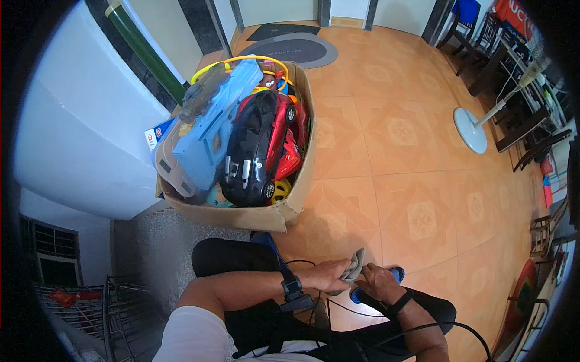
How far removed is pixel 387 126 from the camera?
0.897m

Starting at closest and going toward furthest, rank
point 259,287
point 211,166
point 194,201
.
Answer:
1. point 259,287
2. point 211,166
3. point 194,201

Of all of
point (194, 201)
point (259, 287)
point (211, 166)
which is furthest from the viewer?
point (194, 201)

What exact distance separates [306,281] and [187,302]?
0.230 metres

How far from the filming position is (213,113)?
0.379 m

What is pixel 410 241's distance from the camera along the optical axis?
743 millimetres

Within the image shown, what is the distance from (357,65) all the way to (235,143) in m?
1.087

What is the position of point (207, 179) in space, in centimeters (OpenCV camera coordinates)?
(-20.6, -0.6, 38.9)

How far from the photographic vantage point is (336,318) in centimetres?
66.4

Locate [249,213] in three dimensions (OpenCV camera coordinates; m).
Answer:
(-0.109, 0.067, 0.398)

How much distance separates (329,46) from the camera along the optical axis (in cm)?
111.5

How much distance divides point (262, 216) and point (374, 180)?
2.018 feet

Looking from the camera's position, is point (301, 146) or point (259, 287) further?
point (301, 146)

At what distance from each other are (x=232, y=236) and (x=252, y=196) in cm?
45.2

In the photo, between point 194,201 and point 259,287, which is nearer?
point 259,287

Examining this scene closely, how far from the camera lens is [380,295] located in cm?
36.8

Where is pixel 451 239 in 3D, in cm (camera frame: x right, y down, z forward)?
(83.2, 31.0, 73.0)

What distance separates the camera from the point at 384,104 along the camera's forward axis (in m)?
0.930

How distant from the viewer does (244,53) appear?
1102 millimetres

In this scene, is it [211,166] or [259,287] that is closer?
[259,287]

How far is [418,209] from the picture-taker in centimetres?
78.1

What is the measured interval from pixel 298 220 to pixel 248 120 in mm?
482

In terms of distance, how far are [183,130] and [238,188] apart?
205mm
